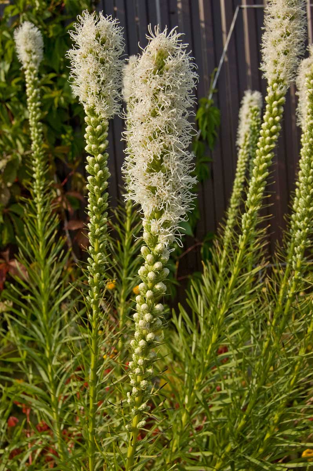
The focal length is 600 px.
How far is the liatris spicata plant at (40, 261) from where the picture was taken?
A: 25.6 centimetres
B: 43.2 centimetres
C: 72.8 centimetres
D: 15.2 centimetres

C

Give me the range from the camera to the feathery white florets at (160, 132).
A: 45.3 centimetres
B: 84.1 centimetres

A

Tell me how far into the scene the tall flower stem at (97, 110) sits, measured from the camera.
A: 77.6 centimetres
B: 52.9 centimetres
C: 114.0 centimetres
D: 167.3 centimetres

B

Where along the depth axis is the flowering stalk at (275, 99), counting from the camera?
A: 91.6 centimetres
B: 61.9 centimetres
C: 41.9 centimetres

B

